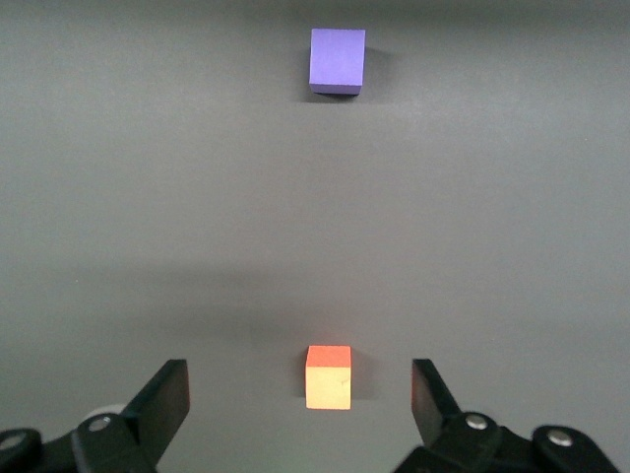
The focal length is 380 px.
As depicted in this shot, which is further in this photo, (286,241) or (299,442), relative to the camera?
(299,442)

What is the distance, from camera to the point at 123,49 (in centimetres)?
50.1

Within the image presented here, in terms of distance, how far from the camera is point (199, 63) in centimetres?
49.9

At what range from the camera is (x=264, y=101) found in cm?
50.3

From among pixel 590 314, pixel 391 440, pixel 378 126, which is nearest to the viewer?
pixel 378 126

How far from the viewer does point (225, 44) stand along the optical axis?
19.38 inches

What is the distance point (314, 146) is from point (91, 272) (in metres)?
0.381

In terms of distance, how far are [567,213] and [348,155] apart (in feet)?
1.000

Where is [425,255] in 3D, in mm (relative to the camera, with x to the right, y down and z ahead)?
(151, 25, 531)

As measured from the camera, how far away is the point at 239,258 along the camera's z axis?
1.798ft

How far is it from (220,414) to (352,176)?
0.424 meters

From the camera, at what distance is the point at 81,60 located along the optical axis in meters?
0.507

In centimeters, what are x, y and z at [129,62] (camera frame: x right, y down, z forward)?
(-25.1, -23.4, 50.4)

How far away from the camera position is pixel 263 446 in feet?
1.997

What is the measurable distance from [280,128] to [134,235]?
26.1 cm

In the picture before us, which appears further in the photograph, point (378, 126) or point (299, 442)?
point (299, 442)

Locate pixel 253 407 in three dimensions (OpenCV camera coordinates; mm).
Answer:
(-101, 266, 595)

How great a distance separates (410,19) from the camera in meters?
0.474

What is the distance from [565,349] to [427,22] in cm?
49.0

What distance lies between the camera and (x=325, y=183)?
1.706 ft

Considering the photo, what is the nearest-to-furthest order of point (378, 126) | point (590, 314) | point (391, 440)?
point (378, 126)
point (590, 314)
point (391, 440)

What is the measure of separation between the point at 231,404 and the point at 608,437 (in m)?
0.574

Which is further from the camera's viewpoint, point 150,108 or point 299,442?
point 299,442
